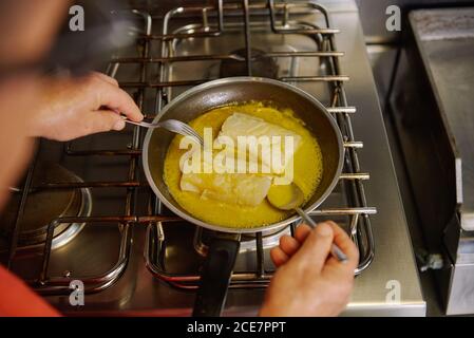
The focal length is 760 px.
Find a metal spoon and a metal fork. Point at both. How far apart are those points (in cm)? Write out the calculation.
Metal spoon: at (296, 207), depth ≈ 93.4 cm
Metal fork: at (172, 128), depth ≈ 99.4 cm
Gap across the image ≈ 18.6 cm
Depth gap = 99.4 − 93.4 = 6.0 cm
Distance = √(gap across the image² + depth gap²) = √(18.6² + 6.0²) = 19.5 cm
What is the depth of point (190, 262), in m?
0.962
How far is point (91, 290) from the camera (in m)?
0.931
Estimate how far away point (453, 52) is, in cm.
127.1
